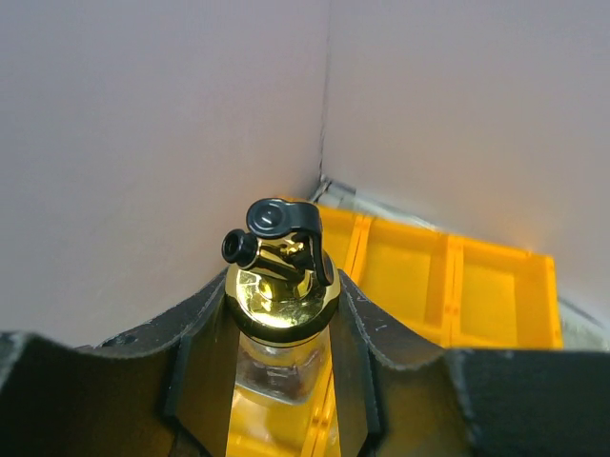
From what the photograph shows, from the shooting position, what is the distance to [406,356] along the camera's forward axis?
0.07m

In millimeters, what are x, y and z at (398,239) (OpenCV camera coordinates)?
(139, 12, 544)

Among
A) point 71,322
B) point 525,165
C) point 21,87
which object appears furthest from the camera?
point 525,165

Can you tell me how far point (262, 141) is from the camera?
41.8 centimetres

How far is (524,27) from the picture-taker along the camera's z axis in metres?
0.32

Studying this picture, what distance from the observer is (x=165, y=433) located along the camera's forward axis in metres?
0.07

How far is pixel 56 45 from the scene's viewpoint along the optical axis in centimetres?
19.6

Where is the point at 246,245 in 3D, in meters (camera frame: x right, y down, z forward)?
(-0.016, 0.004, 0.102)

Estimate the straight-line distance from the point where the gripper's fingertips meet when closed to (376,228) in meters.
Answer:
0.41

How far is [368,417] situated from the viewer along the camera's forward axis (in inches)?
2.41

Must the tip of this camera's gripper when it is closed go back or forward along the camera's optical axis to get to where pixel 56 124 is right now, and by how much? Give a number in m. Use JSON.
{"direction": "forward", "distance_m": 0.067}

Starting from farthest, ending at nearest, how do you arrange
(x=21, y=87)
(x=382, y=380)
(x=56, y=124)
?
(x=56, y=124)
(x=21, y=87)
(x=382, y=380)

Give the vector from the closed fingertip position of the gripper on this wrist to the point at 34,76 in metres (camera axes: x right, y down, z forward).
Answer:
(-0.136, -0.099, 0.045)

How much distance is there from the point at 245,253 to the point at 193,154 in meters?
0.25

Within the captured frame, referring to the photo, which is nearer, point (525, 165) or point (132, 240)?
point (132, 240)

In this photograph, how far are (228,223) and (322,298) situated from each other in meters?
0.34

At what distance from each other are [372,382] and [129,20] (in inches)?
9.85

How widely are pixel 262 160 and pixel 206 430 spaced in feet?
1.23

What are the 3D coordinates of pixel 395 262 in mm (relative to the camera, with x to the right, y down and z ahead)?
(134, 46, 545)

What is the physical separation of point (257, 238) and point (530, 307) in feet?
1.58

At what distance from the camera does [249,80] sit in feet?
1.13

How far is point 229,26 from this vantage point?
0.29 m

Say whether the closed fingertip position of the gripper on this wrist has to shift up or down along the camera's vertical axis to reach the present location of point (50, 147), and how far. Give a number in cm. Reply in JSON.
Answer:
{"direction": "up", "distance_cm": 6.8}

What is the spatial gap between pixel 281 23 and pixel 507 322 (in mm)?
455

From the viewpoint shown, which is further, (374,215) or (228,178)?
(374,215)

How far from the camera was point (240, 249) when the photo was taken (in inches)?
3.98

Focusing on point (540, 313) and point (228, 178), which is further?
point (540, 313)
